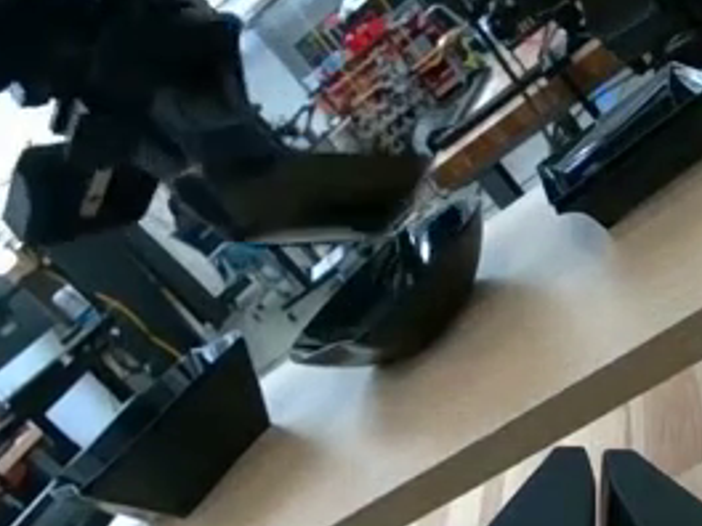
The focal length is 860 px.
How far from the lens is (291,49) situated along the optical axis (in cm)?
305.0

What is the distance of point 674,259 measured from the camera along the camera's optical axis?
8.92 inches

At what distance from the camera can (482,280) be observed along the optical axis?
340 millimetres

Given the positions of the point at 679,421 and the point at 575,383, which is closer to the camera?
the point at 575,383

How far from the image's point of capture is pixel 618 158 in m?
0.27

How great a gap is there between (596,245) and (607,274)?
0.088ft

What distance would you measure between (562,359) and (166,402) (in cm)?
18.6

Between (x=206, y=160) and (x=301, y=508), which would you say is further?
(x=206, y=160)

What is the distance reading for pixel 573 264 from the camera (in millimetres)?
280

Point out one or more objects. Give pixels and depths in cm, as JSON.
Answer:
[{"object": "round plate", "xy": [392, 298], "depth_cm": 31.2}]

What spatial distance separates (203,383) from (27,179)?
0.11 m

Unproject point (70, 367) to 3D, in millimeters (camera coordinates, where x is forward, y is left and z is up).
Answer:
(3537, 1043, -413)

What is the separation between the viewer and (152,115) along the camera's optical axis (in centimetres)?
35.3

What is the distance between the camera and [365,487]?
9.99 inches

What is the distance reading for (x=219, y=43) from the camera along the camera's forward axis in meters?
0.35

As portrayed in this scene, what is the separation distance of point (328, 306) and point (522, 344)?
0.378 ft

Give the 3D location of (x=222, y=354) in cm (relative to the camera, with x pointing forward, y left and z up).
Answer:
(36.9, 5.1, -3.8)

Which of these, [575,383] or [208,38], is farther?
[208,38]
